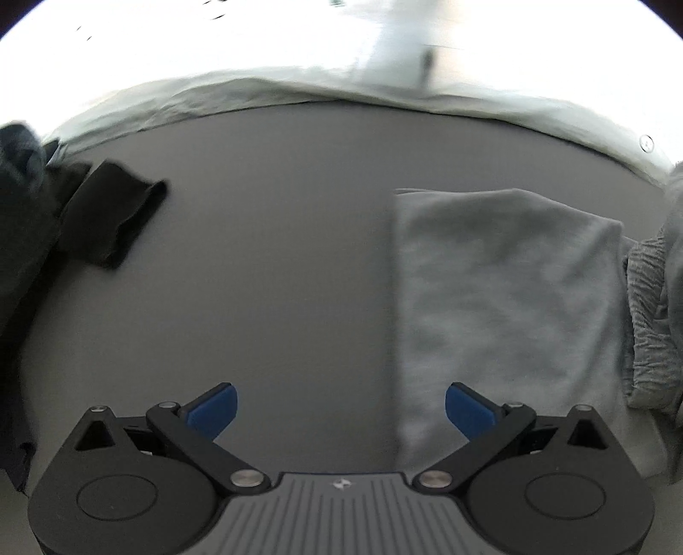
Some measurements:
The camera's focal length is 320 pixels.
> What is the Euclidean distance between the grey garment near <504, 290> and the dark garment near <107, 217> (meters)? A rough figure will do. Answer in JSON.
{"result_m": 0.38}
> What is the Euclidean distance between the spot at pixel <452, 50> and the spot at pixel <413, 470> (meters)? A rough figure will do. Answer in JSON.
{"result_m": 0.39}
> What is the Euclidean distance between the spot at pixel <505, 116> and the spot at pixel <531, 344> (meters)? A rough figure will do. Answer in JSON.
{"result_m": 0.29}
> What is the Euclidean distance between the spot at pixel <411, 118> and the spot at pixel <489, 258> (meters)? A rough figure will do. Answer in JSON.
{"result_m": 0.21}
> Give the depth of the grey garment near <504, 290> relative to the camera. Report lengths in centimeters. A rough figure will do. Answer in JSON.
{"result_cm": 22}
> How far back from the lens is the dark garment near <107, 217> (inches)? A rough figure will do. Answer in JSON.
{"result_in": 10}
